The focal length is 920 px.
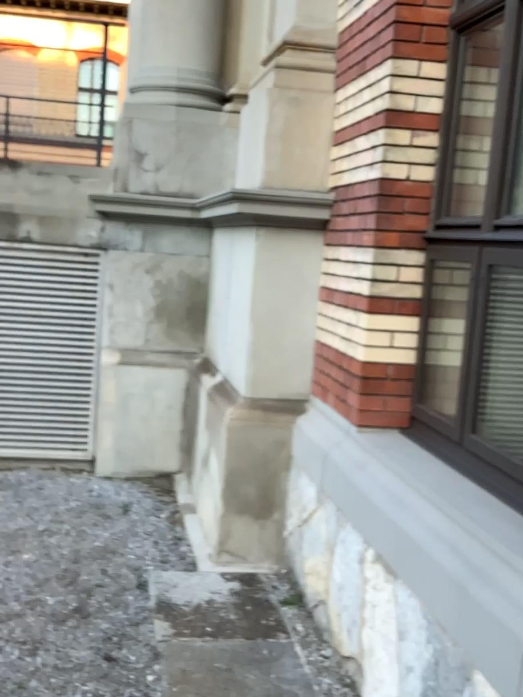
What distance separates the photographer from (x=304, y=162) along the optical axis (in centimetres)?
465

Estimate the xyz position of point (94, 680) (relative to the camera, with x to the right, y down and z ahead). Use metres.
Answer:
(-0.63, 1.24, 3.42)

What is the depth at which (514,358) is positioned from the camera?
12.3ft

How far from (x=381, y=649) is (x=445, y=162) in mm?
1995

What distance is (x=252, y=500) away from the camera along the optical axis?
4778mm

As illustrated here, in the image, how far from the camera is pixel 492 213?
398cm

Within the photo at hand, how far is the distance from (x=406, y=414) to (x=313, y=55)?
6.31ft

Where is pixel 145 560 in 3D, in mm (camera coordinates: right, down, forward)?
(-596, 1090, 4701)

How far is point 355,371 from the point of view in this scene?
4.21 metres

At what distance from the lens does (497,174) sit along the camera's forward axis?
3964mm

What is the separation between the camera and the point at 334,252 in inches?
180

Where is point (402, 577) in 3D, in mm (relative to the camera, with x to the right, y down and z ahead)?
(470, 764, 3105)

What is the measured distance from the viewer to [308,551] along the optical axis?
4256mm

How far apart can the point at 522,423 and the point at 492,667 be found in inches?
45.8

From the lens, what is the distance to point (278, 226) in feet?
15.3

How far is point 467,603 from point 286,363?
234cm
